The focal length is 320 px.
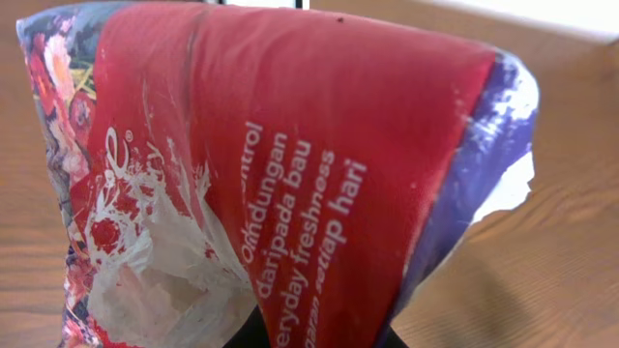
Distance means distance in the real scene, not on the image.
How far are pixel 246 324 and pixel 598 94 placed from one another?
75.6 cm

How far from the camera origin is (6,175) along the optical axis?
0.230m

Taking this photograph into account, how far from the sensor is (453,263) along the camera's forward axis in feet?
1.270

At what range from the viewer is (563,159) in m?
0.503

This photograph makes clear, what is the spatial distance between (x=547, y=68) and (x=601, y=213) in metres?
0.262

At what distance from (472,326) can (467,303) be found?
0.029 meters

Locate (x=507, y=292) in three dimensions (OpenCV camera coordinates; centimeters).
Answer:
(26.4, 15.9, 42.0)

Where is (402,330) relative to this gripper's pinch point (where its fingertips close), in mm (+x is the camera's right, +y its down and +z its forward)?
(103, 140, 254)

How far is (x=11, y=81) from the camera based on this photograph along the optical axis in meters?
0.237

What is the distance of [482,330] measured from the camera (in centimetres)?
39.5

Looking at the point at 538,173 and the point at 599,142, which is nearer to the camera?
the point at 538,173

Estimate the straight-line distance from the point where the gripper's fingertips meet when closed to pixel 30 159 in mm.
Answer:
260

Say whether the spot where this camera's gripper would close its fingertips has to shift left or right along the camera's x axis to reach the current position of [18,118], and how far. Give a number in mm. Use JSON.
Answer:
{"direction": "left", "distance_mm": 222}

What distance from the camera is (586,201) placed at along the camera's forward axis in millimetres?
514

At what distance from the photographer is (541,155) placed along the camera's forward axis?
18.90 inches

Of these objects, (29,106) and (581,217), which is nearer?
(29,106)

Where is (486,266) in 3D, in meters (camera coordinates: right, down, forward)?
(0.230, 0.120, 0.410)

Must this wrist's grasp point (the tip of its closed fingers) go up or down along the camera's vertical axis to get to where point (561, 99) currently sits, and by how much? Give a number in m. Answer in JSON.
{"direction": "up", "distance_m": 0.160}

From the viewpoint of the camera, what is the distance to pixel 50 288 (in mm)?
234

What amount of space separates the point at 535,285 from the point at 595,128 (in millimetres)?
321

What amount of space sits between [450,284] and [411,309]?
65 millimetres

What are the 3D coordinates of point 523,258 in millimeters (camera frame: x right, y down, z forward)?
(300, 119, 440)

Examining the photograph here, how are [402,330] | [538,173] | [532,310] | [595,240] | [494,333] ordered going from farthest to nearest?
[595,240] → [538,173] → [532,310] → [494,333] → [402,330]

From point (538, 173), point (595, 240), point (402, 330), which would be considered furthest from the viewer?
point (595, 240)

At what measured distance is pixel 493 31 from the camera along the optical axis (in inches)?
18.41

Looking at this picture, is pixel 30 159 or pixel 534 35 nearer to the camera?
pixel 30 159
